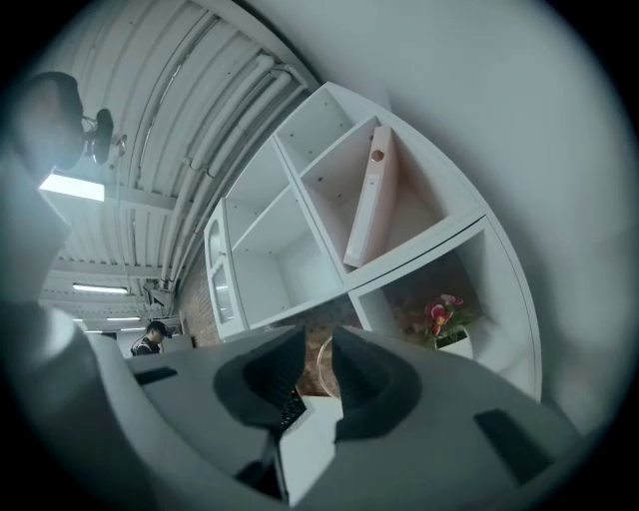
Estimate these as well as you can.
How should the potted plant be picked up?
Grip the pot, not the flowers
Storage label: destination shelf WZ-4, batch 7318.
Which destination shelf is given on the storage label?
The destination shelf is WZ-4.
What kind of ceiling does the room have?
White corrugated ceiling with exposed pipes
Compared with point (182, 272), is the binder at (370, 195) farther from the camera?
no
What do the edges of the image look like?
Dark and rounded, with fisheye distortion
